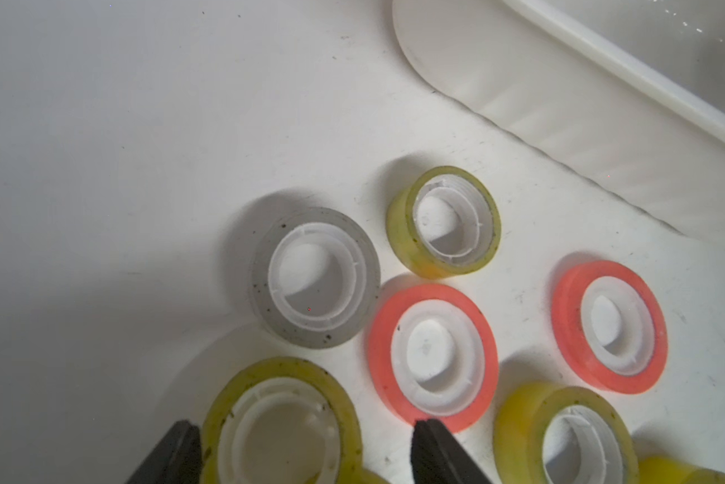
When adding a border on one side to centre the red roll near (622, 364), which side is left without a border, left or right?
A) left
B) right
A)

Gust hitting the red roll on its centre-facing side: would it move left or right in the photo?
A) right
B) left
A)

